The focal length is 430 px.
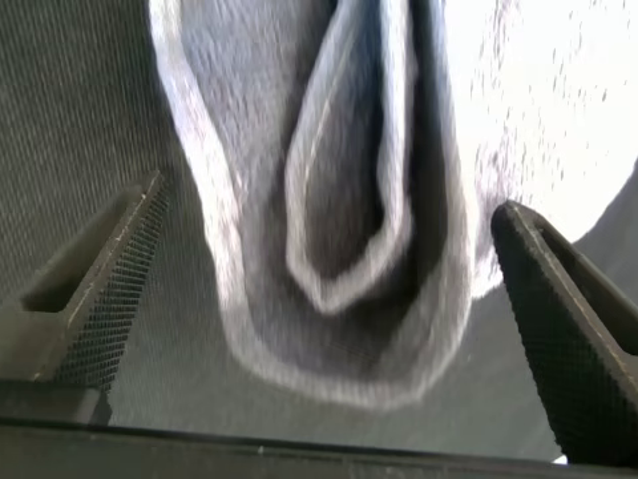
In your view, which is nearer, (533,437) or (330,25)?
(330,25)

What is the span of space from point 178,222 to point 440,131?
8.4 cm

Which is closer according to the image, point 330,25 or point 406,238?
point 330,25

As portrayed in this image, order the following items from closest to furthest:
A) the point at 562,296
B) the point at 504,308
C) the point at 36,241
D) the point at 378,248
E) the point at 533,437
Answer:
the point at 562,296
the point at 36,241
the point at 378,248
the point at 504,308
the point at 533,437

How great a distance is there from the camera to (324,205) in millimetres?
137

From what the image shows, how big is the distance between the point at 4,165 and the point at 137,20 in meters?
0.049

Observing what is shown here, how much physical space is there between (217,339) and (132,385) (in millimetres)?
32

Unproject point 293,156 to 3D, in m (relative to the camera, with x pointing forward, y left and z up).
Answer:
(0.125, 0.008, 0.024)

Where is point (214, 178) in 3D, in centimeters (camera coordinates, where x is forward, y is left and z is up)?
(11.6, 2.9, 1.7)

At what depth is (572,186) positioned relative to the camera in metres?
0.160

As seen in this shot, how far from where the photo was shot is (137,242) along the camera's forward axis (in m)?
0.097

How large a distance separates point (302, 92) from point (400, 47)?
3.1cm

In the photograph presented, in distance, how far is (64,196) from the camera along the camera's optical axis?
109 mm

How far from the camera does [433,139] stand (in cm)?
13.6

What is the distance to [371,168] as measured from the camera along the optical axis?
0.455 feet

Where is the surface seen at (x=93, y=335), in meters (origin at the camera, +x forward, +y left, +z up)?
(0.076, 0.042, -0.018)

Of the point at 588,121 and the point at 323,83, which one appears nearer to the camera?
the point at 323,83

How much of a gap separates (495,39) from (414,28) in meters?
0.029

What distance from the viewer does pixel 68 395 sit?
5.8 centimetres

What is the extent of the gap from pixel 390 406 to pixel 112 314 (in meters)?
0.161

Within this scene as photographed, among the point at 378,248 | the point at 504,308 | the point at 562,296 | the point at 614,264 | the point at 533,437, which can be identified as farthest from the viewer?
the point at 533,437

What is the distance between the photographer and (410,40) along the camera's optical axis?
126 millimetres

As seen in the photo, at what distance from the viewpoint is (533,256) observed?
99mm
